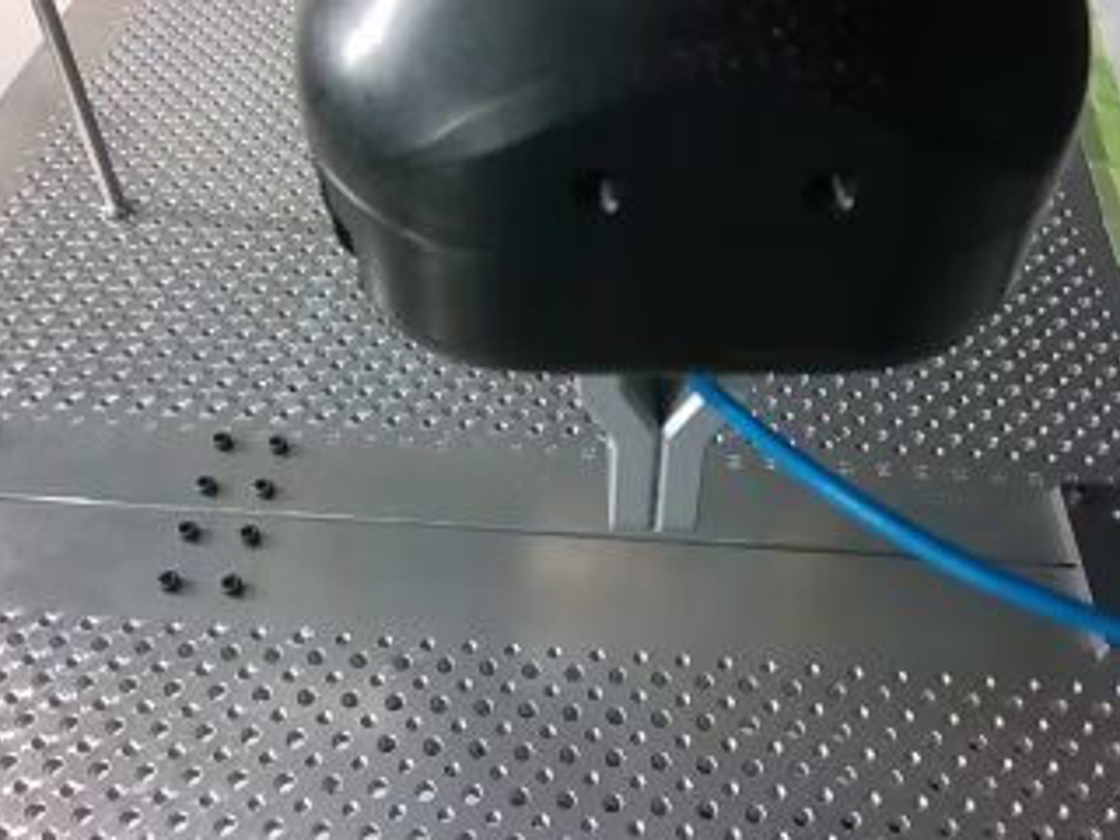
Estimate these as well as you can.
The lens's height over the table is 44.0 centimeters.
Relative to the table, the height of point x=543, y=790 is 0.0 centimeters.
